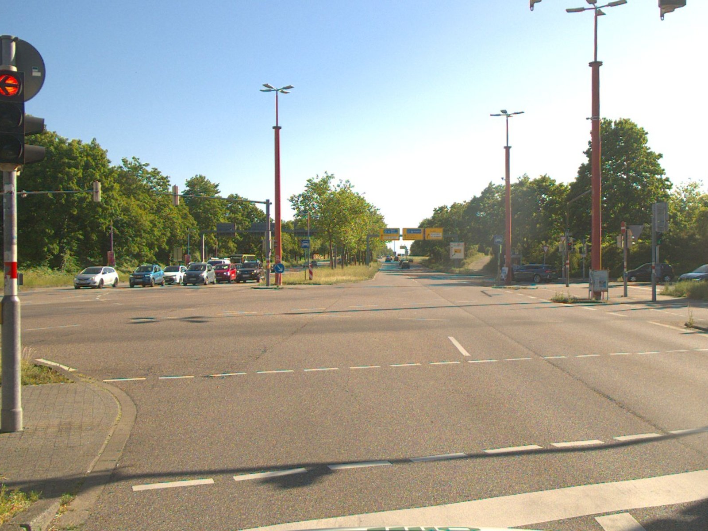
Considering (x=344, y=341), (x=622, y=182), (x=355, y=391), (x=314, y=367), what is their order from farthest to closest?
(x=622, y=182) → (x=344, y=341) → (x=314, y=367) → (x=355, y=391)

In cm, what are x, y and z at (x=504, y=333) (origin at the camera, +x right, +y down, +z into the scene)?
(341, 147, 1605)

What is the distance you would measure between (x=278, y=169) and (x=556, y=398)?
41.2m

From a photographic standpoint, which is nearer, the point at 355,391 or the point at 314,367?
the point at 355,391

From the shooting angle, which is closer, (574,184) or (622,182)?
(622,182)

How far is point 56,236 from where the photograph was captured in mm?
68567

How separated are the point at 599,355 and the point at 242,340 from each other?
22.7 feet

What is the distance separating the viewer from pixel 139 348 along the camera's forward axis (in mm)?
13255

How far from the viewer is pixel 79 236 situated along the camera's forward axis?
227 ft

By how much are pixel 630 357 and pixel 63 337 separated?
11.2 metres

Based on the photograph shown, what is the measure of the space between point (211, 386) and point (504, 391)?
3.76m

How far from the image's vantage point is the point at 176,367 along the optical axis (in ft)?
36.2

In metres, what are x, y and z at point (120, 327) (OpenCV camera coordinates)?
(-5.64, 1.42, 17.55)

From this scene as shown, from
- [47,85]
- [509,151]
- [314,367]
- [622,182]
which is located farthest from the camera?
[622,182]

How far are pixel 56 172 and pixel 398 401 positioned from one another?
63.4 meters

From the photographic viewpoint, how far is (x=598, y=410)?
25.0 feet

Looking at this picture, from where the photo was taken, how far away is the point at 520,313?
2189cm

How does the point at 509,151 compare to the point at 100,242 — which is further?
the point at 100,242

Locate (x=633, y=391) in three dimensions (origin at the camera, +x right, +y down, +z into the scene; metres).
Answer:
(3.54, 1.52, 8.89)

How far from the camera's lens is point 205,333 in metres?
16.0

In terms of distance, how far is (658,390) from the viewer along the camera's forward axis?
8967 millimetres

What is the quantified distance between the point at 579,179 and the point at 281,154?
112 ft

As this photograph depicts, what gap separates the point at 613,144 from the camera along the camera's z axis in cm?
6429
